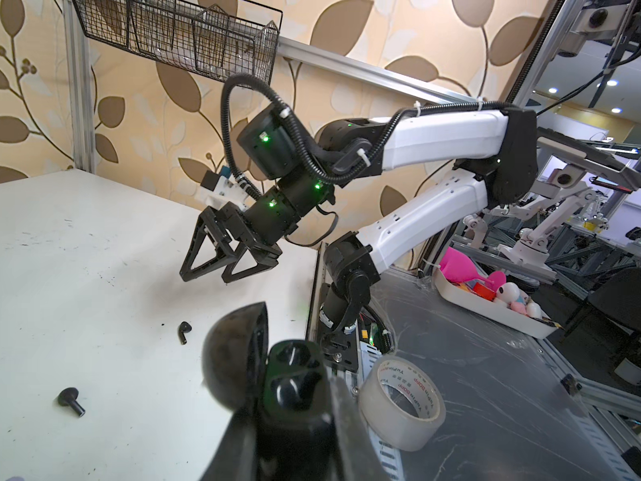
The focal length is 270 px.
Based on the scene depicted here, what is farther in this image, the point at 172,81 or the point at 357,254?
the point at 172,81

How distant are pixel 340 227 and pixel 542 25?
56.3 cm

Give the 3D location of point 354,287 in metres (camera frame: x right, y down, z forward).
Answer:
(0.047, 0.064, 0.399)

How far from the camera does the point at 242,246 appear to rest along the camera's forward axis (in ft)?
1.058

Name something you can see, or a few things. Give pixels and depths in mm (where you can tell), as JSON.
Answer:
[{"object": "tape roll", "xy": [403, 402]}, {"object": "black charging case", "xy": [291, 366], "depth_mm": 84}]

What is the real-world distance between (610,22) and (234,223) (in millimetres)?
732

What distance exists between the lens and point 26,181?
1.811 feet

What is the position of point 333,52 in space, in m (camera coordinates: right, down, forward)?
(0.027, -0.397, 0.610)

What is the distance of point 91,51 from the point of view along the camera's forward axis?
0.635 meters

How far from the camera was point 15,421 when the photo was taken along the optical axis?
224 millimetres

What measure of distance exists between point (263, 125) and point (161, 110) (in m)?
0.580

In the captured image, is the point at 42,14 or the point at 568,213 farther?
the point at 568,213

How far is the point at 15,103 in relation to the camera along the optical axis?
52.8 cm

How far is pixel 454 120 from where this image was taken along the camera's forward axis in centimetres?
36.0

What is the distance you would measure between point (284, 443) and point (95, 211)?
68.6 cm

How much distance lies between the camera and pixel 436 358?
505 millimetres

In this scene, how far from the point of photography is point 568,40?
0.564 metres

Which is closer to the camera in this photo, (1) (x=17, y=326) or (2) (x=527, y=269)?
(1) (x=17, y=326)
